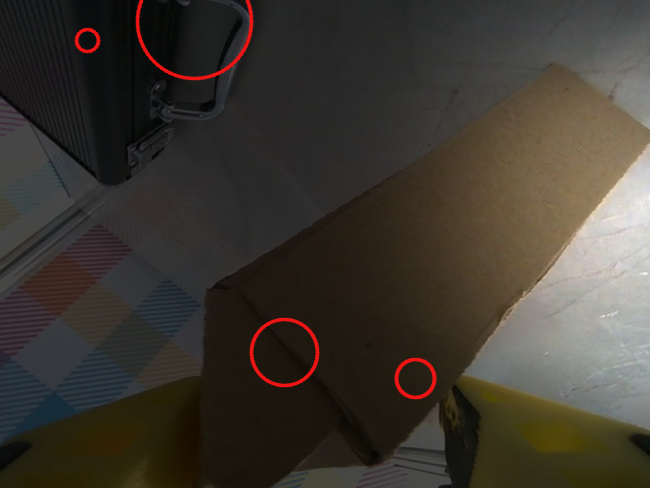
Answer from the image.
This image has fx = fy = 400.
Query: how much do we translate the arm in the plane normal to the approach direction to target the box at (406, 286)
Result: 1.8 cm right, 2.5 cm up.
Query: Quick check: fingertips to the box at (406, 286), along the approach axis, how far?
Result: 0.8 cm.
